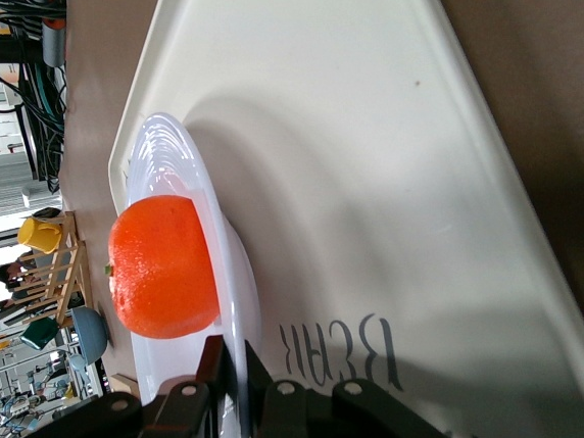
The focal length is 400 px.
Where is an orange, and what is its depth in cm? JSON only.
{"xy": [162, 288], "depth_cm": 17.6}
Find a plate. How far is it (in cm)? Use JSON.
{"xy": [167, 165], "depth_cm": 23.2}
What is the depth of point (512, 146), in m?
0.093
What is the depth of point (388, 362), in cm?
14.0
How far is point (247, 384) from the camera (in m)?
0.125
